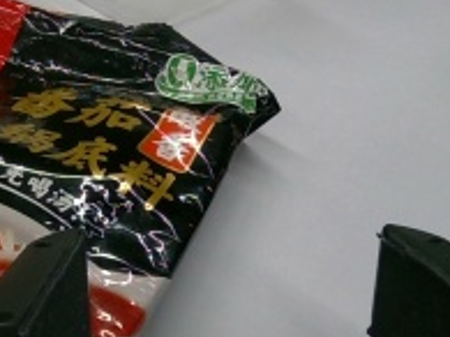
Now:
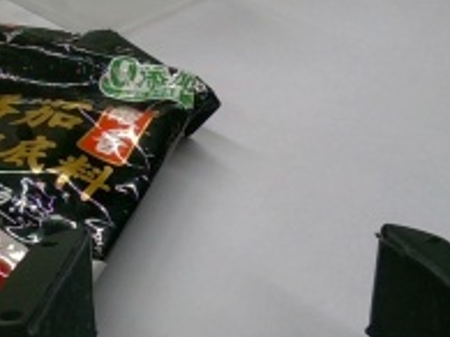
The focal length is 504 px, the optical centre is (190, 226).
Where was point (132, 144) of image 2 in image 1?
[194, 150]
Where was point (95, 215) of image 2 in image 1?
[160, 227]
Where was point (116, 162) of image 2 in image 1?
[178, 169]
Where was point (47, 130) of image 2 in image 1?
[105, 131]
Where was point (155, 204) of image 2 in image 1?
[215, 216]
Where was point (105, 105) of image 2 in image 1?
[162, 105]
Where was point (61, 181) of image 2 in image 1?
[123, 188]
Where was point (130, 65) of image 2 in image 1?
[188, 64]
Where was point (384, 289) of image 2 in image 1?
on the gripper
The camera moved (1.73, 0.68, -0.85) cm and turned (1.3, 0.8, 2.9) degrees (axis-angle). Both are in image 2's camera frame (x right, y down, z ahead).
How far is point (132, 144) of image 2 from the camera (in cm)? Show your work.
Same point in image 1: (194, 150)
Lens distortion: small
With the camera's turn undone = (194, 150) rotated by (-1.3, -0.8, -2.9) degrees = (183, 162)
Disparity in x = 183 - 132 = 51 px
Pixels from centre = 183 - 190 = -7 px
Depth = (focal length × move right - pixels from centre × move ahead) / disparity = (504 × 1.73 - (-7) × (-0.85)) / 51 = (871.92 - 5.95) / 51 = 865.97 / 51 = 17.0 cm
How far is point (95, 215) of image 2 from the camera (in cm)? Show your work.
Same point in image 1: (160, 227)
Lens distortion: small
With the camera's turn undone = (160, 227) rotated by (-1.3, -0.8, -2.9) degrees = (153, 240)
Disparity in x = 153 - 95 = 58 px
Pixels from centre = 153 - 190 = -37 px
Depth = (focal length × move right - pixels from centre × move ahead) / disparity = (504 × 1.73 - (-37) × (-0.85)) / 58 = (871.92 - 31.45) / 58 = 840.47 / 58 = 14.5 cm
